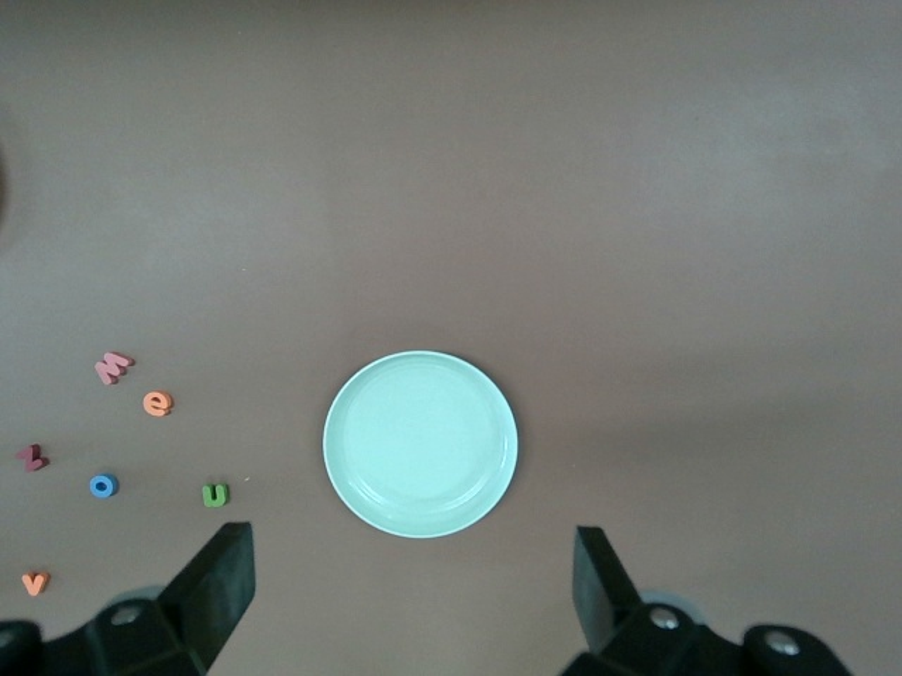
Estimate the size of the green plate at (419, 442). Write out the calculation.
True size ≈ 19.8 cm
Edges: (323, 445), (517, 445)
Size in the image = 517 − 323 = 194 px
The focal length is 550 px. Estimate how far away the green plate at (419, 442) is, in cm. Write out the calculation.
Distance = focal length × true size / size in the image = 550 × 19.8 / 194 = 56.1 cm
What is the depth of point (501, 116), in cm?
53.4
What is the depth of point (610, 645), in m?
0.10
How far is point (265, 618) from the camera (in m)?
0.60
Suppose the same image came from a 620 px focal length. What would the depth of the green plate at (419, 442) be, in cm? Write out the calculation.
Distance = focal length × true size / size in the image = 620 × 19.8 / 194 = 63.3 cm
